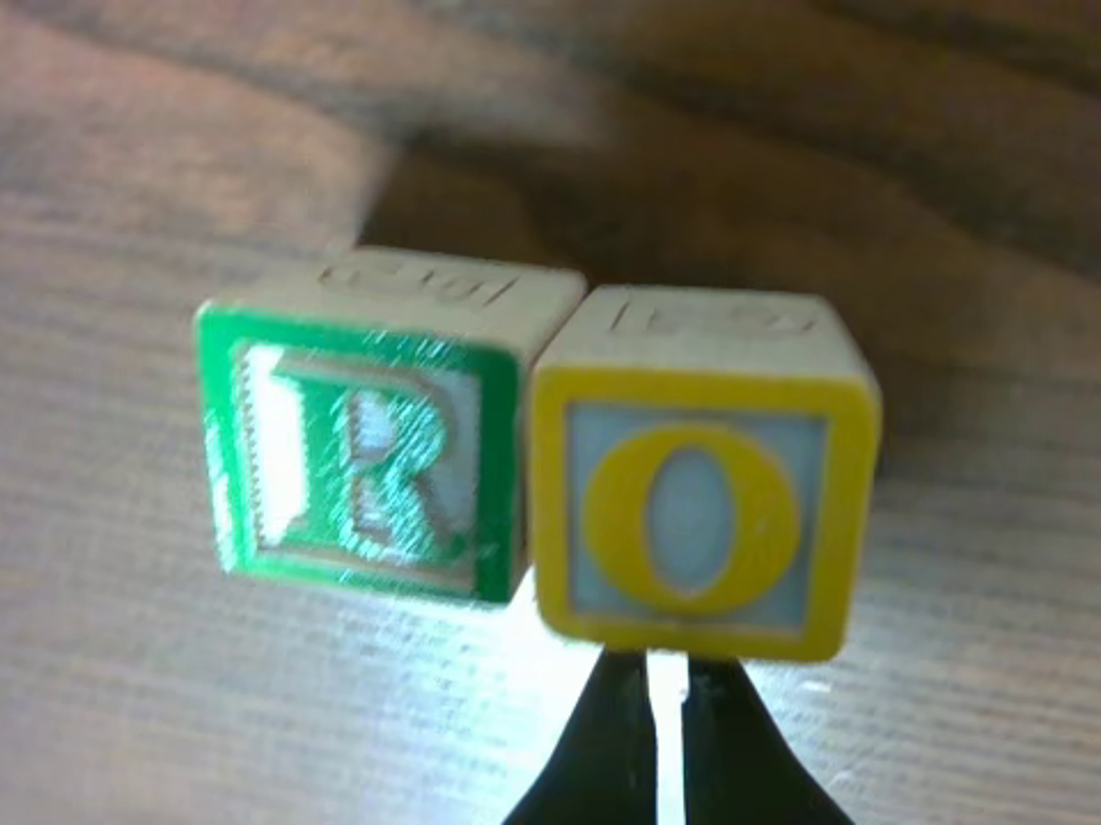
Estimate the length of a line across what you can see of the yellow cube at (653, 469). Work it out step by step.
Real size ≈ 3.0 cm
Endpoints: (530, 463), (871, 481)
Size in pixels = √((871 − 530)² + (481 − 463)²) = 341 px
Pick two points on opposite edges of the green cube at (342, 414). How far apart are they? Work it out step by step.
Real size ≈ 2.9 cm
Endpoints: (201, 397), (520, 437)
Size in pixels = √((520 − 201)² + (437 − 397)²) = 321 px
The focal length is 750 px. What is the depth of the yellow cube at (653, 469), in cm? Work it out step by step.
Depth = focal length × real size / size in pixels = 750 × 3.0 / 341 = 6.6 cm
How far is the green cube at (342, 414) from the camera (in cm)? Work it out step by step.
Depth = focal length × real size / size in pixels = 750 × 2.9 / 321 = 6.8 cm
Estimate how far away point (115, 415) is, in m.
0.104
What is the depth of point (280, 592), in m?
0.113
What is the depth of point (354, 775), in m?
0.126
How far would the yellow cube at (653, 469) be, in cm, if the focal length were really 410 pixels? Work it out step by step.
Depth = focal length × real size / size in pixels = 410 × 3.0 / 341 = 3.6 cm
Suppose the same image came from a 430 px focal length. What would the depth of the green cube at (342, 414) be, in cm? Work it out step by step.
Depth = focal length × real size / size in pixels = 430 × 2.9 / 321 = 3.9 cm
